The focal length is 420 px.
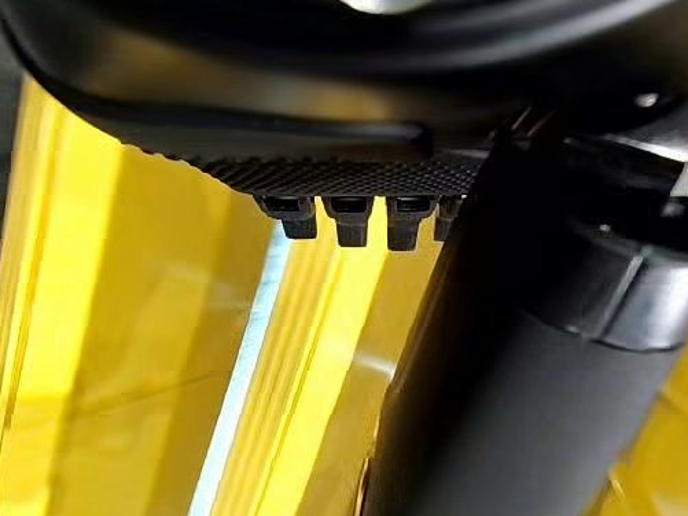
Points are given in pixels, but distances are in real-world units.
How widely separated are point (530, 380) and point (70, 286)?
641mm

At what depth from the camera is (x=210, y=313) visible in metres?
0.819

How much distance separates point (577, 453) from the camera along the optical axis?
0.198ft

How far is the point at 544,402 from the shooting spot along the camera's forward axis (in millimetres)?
59

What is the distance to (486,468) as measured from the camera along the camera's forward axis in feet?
0.221

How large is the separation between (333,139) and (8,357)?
649 mm

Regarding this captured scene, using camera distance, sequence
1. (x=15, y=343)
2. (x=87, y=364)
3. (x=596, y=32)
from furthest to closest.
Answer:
1. (x=87, y=364)
2. (x=15, y=343)
3. (x=596, y=32)

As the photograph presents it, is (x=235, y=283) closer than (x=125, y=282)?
No

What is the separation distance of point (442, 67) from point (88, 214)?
0.606 metres

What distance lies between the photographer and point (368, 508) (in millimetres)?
94

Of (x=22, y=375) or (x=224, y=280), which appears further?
(x=224, y=280)

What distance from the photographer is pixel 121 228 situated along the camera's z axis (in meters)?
0.604

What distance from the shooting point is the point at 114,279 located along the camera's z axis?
0.624 metres

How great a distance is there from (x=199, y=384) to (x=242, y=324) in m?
0.145

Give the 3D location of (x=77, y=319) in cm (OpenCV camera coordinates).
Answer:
(-36.0, 8.5, 59.9)

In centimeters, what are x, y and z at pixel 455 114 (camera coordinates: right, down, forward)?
(1.6, -2.0, 5.9)

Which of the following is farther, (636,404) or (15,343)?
(15,343)

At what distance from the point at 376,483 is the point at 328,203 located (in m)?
0.093

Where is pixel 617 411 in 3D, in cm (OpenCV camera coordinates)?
(4.0, 2.2, 5.7)

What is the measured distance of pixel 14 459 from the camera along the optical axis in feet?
1.959

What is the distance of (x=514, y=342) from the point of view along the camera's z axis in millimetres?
58

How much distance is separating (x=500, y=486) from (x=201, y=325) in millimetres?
802

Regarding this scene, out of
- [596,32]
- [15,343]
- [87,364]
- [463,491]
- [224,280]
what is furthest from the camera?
[224,280]
